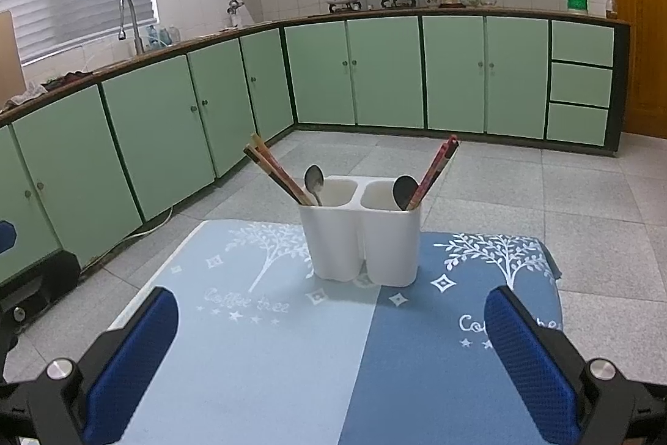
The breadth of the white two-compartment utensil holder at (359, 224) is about 14.0 centimetres.
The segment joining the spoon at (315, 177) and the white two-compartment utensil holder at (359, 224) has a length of 9.1 centimetres.
